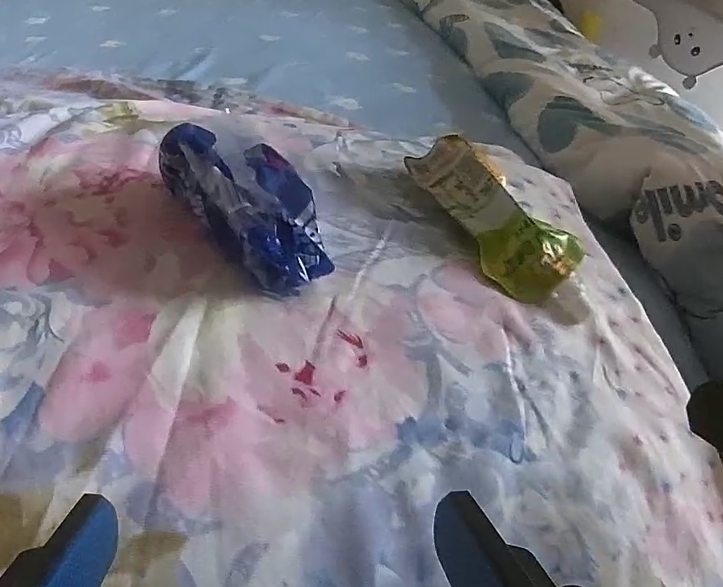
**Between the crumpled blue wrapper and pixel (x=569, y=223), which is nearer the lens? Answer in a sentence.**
In the comparison between pixel (x=569, y=223) and the crumpled blue wrapper, the closer to the camera is the crumpled blue wrapper.

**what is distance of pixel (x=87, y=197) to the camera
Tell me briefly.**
Looking through the camera, pixel (x=87, y=197) is about 244 mm away.

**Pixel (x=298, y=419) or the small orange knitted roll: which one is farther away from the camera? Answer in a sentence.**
I can't tell, because I don't see any small orange knitted roll.

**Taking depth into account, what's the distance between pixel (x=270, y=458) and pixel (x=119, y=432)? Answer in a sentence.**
Pixel (x=119, y=432) lies at a distance from pixel (x=270, y=458) of about 55 mm.

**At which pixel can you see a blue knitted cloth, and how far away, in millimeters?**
I can't spot any blue knitted cloth.

